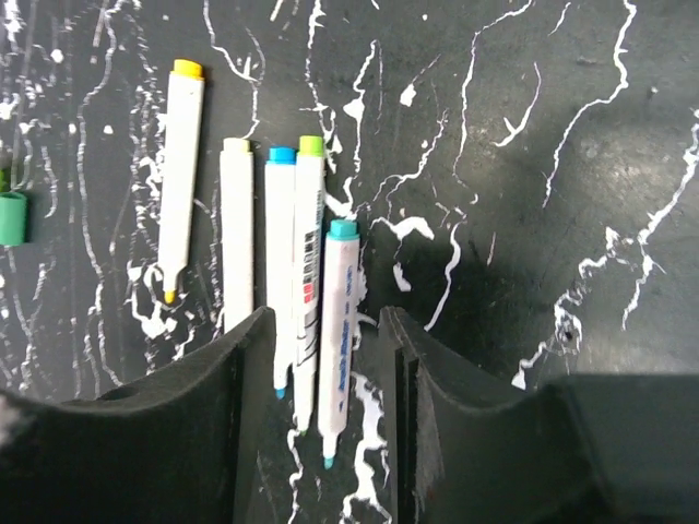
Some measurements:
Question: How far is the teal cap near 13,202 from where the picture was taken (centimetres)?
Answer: about 24.3 cm

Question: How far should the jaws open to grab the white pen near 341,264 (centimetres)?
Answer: about 1.3 cm

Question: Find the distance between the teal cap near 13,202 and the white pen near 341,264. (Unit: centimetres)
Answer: about 20.6 cm

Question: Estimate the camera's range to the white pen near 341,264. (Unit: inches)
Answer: about 6.7 in

